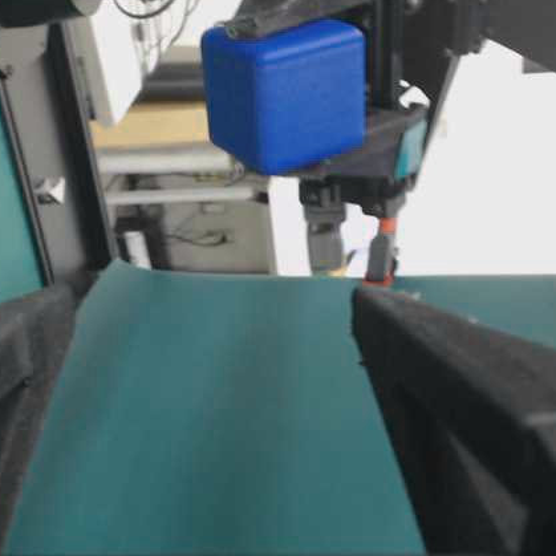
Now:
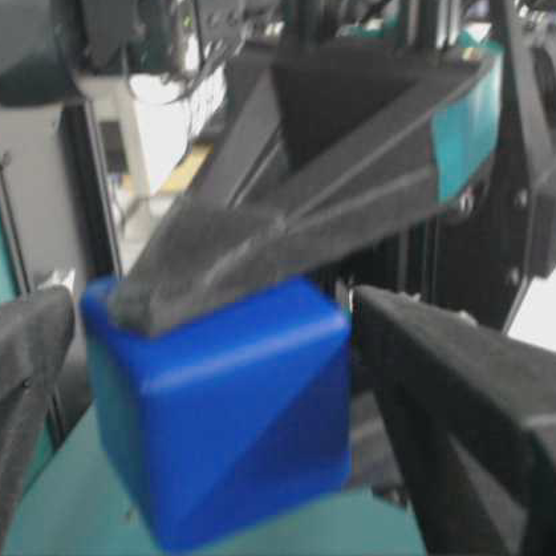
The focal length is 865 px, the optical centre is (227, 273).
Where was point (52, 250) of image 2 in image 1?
[44, 162]
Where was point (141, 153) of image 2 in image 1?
[104, 88]
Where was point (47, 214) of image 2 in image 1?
[37, 129]
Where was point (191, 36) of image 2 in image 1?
out of view
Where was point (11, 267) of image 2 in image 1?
[13, 171]
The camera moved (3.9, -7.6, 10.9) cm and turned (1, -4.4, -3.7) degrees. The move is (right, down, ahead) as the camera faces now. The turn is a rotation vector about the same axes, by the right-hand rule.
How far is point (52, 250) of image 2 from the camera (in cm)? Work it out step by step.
In image 1: (44, 162)
Lens distortion: small
With the camera's turn undone = (44, 162) rotated by (-1, 4.4, 3.7) degrees = (120, 169)
Shift in y = 169 − 250 = -81 px
Pixels from centre = 169 − 273 = -104 px
Depth = (focal length × move down − pixels from centre × move ahead) / shift = (865 × (-7.6) − (-104) × 10.9) / (-81) = (-6574 − (-1133.6)) / (-81) = -5440.4 / (-81) = 67.2 cm
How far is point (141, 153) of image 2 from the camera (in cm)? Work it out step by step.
In image 1: (104, 88)
Lens distortion: small
With the camera's turn undone = (104, 88) rotated by (-1, 4.4, 3.7) degrees = (183, 100)
Shift in y = 100 − 153 = -53 px
Pixels from centre = 100 − 273 = -173 px
Depth = (focal length × move down − pixels from centre × move ahead) / shift = (865 × (-7.6) − (-173) × 10.9) / (-53) = (-6574 − (-1885.7)) / (-53) = -4688.3 / (-53) = 88.5 cm
